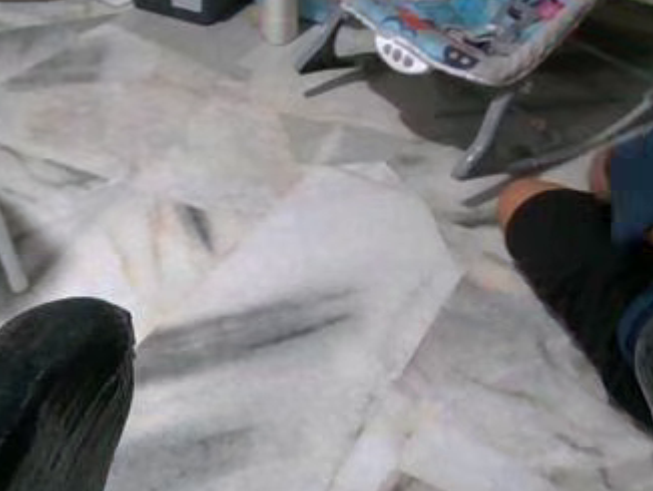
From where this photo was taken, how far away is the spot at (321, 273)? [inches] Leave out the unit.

46.0

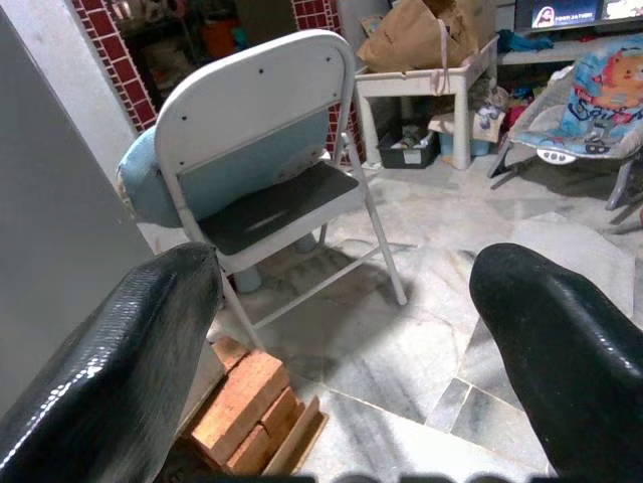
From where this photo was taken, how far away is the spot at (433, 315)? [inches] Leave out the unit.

42.0

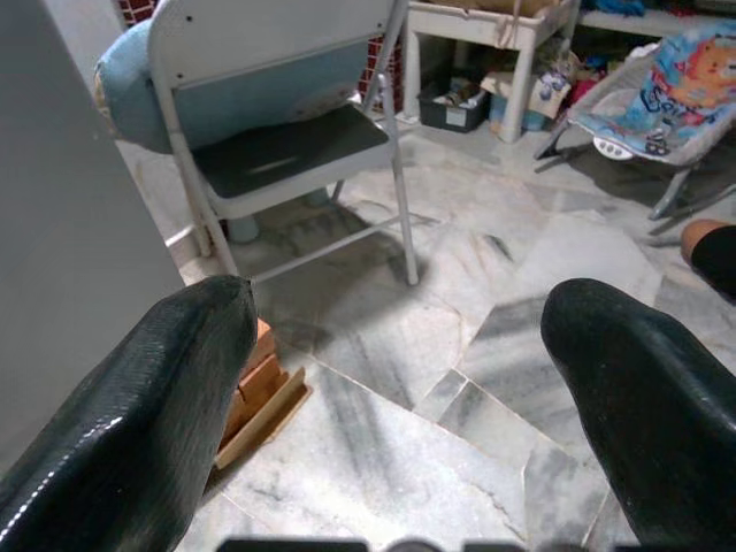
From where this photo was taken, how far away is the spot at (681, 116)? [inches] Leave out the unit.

51.8

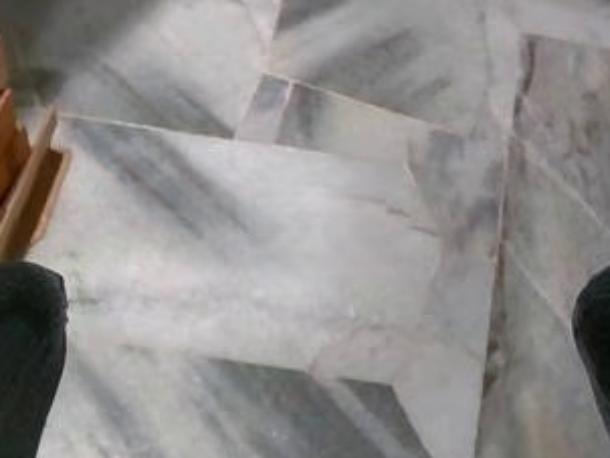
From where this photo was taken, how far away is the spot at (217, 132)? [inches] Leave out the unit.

42.0

